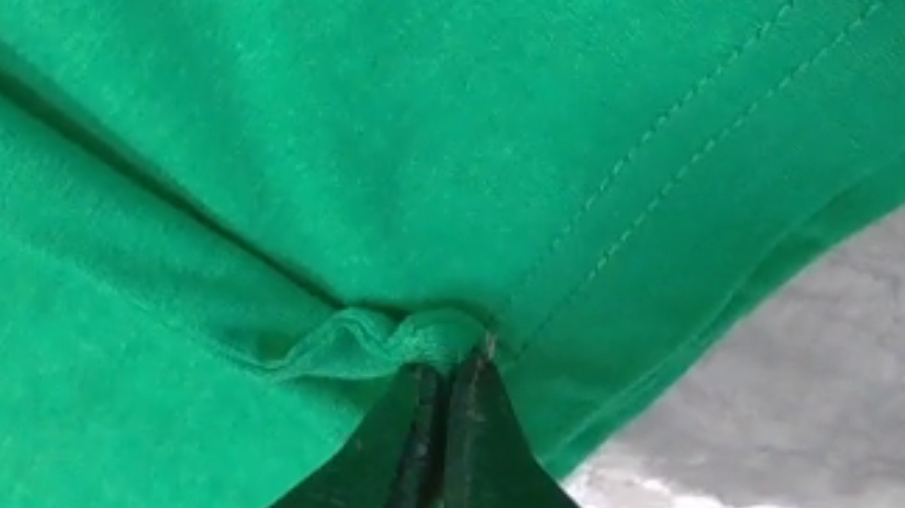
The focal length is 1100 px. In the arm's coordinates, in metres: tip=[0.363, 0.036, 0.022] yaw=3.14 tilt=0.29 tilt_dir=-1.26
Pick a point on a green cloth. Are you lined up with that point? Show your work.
Green cloth: at (146, 9)
Spot straight below the gripper: (454, 356)
Offset right in the picture ≈ -0.035 m
Offset up in the picture ≈ 0.050 m
Picture right, in the arm's axes = (cos(yaw), sin(yaw)) = (cos(3.14), sin(3.14)) = (-1.000, 0.002)
Picture up, in the arm's axes = (-sin(yaw), cos(yaw)) = (-0.002, -1.000)
Move = offset right × picture right + offset up × picture up = -0.035 × (-1.000, 0.002) + 0.050 × (-0.002, -1.000) = (0.035, -0.050) m
Goal = tip + move = (0.363, 0.036) + (0.035, -0.050) = (0.398, -0.014) m
Length of the move = √(0.035² + (-0.050)²) = 0.061 m
Lined up (within 0.02 m)? 0.061 ≥ 0.02, so no
